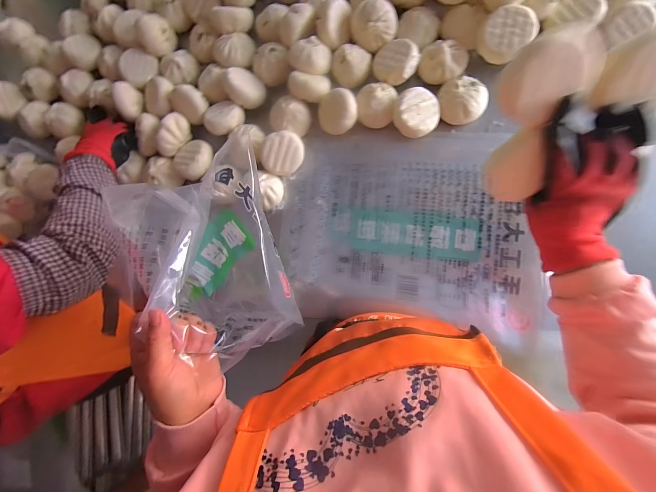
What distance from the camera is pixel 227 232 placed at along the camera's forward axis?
1.439 feet

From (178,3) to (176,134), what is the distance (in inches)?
11.02

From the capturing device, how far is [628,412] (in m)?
0.257

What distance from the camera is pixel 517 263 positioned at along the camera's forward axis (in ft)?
1.547

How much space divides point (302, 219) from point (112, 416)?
38.42 inches

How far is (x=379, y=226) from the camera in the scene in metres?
0.517

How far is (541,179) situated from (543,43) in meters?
0.125

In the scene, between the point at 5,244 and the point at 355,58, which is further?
the point at 355,58

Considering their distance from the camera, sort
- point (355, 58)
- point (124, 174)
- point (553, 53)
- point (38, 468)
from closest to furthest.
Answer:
point (553, 53)
point (355, 58)
point (124, 174)
point (38, 468)

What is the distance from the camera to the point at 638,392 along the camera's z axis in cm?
25.7

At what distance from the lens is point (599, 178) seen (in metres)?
0.282

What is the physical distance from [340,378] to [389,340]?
0.055 m

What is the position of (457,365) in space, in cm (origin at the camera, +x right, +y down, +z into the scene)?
(9.6, 8.9, 21.5)

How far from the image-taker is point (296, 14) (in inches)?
19.73

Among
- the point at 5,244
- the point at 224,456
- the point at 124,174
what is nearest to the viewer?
the point at 224,456

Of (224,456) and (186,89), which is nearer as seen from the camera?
(224,456)

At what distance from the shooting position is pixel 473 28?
479 millimetres

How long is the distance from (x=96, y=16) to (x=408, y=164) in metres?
0.739

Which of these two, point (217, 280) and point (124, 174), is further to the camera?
point (124, 174)

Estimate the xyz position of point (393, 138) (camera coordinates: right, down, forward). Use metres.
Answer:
(0.119, -0.194, 0.523)

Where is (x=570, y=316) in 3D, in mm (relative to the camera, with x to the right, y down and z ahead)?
(262, 76, 313)

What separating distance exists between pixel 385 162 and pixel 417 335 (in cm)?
35.5

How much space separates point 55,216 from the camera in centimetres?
43.7
